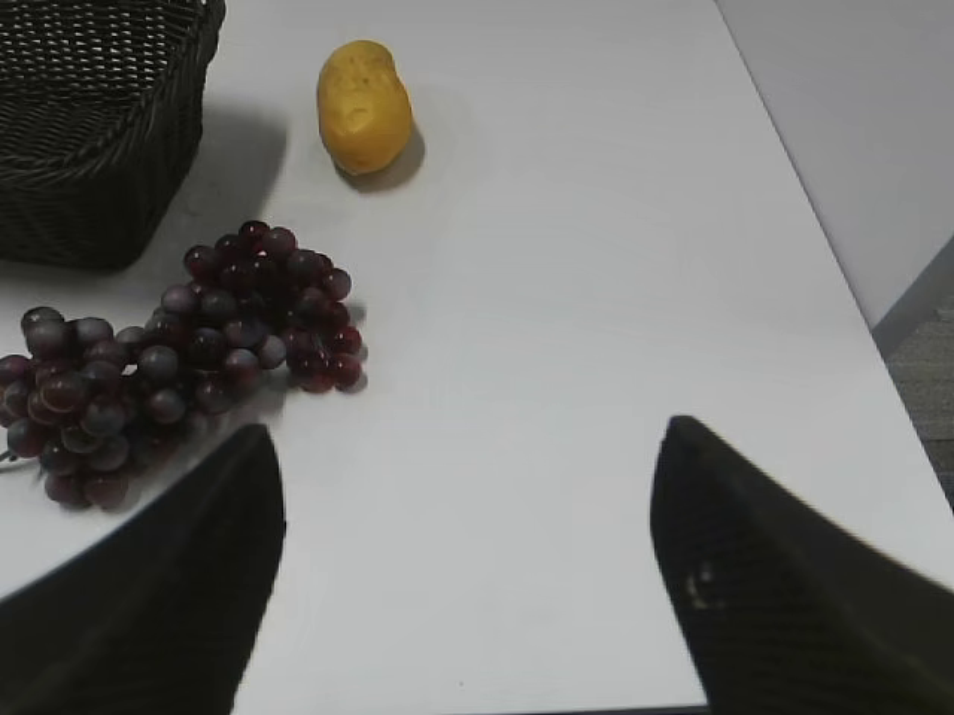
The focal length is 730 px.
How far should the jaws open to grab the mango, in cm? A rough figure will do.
6cm.
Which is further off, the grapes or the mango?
The mango.
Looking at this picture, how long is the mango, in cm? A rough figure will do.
9cm.
